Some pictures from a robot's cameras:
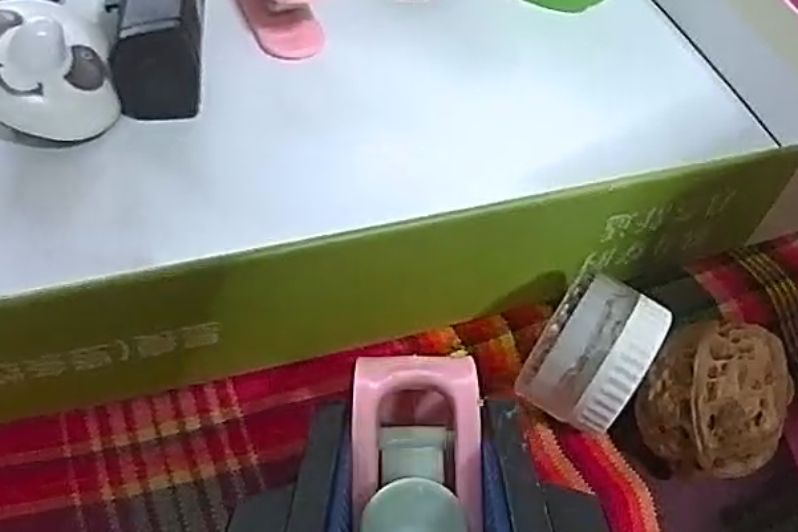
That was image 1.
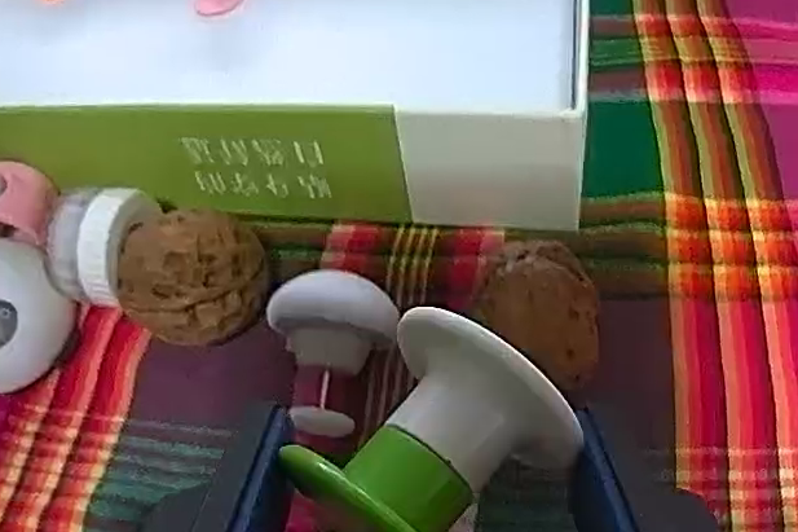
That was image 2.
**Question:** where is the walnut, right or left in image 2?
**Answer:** left

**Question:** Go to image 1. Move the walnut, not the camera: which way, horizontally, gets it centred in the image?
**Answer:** left

